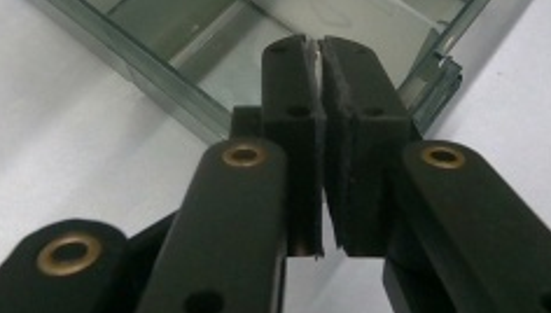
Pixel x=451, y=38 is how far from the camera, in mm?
Roughly 122 mm.
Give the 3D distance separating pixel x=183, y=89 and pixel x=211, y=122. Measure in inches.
About 0.4 in.
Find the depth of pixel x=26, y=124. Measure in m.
0.151 m from the camera.
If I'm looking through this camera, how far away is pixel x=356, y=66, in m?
Roughly 0.093 m.
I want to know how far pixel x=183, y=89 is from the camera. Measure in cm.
I'd say 11.2 cm.
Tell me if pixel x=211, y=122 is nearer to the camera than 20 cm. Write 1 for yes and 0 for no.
1
